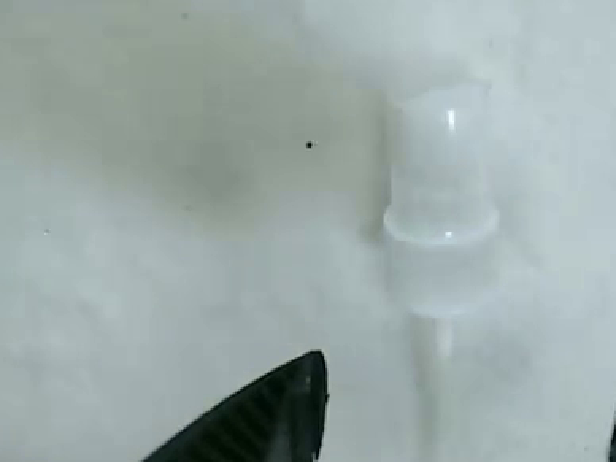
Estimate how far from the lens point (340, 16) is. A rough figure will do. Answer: 13 cm
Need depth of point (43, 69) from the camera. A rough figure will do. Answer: 15 cm
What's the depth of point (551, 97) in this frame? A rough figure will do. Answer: 13 cm
